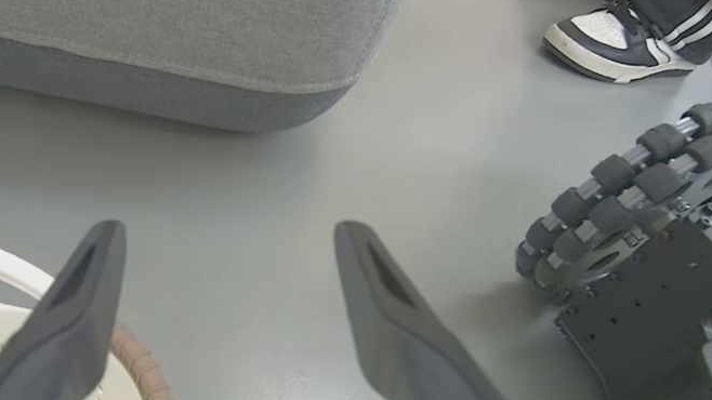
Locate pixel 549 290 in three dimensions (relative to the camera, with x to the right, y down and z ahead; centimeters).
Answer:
(14.1, 6.6, 43.9)

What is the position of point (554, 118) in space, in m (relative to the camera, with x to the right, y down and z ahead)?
(0.232, -0.100, 0.688)

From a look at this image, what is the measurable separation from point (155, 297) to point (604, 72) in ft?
2.16

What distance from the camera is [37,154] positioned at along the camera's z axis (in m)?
0.40

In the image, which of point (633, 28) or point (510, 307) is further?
point (633, 28)

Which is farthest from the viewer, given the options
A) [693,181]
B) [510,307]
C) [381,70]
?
[381,70]

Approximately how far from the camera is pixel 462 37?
756 millimetres

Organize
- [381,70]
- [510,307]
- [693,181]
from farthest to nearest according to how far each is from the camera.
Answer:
1. [381,70]
2. [510,307]
3. [693,181]

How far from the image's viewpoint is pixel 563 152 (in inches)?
25.55

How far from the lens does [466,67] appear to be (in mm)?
706

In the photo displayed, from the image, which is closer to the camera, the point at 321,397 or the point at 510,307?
the point at 321,397

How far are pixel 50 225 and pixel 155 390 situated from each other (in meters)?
0.25

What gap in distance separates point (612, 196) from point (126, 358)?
12.02 inches

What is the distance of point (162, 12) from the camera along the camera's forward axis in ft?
1.06

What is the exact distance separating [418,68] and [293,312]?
386 mm

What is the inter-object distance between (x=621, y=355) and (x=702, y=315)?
0.06 m

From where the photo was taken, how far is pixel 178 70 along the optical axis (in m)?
0.36

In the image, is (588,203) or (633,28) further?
(633,28)

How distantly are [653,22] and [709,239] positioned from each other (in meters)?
0.52

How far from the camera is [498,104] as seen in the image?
675 millimetres

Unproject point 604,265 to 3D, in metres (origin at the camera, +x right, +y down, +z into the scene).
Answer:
(0.165, 0.043, 0.403)

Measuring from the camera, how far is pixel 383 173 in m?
0.53

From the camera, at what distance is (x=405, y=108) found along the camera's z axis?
24.06 inches
